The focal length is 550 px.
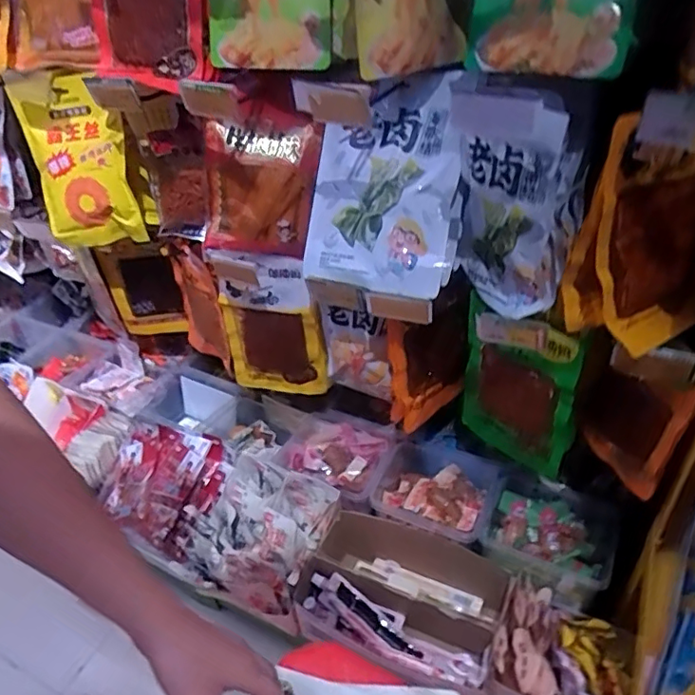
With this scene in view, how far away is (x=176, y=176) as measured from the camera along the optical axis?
912 mm

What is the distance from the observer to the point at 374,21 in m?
0.620

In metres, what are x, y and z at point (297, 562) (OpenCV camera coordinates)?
(-0.081, 0.348, 0.895)

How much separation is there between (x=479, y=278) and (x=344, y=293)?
18.8 centimetres

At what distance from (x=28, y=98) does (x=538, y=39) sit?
2.526 ft

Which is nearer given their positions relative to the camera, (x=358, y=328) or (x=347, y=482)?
(x=358, y=328)

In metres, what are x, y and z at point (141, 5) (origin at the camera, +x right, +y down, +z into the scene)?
(-0.284, -0.473, 0.763)

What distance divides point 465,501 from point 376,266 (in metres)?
0.490

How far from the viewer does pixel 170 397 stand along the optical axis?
135.2 cm

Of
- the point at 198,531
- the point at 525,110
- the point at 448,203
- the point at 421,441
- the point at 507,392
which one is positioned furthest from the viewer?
the point at 421,441

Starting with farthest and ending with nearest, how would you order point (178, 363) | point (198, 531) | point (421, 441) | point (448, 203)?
1. point (178, 363)
2. point (421, 441)
3. point (198, 531)
4. point (448, 203)

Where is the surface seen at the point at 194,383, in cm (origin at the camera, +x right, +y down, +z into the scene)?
(-37.6, 8.7, 135.6)

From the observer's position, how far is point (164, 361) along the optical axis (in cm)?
133.3

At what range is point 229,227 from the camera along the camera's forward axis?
85.5 cm

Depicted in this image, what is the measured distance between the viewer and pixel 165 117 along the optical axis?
85.1cm

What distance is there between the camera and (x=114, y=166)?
0.897 m

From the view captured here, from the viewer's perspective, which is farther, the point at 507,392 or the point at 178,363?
the point at 178,363

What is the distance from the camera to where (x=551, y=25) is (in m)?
0.543

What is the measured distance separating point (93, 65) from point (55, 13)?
99mm

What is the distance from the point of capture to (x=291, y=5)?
689mm

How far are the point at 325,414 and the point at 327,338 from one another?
263 mm

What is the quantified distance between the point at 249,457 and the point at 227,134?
572 mm

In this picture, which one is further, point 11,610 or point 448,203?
point 11,610
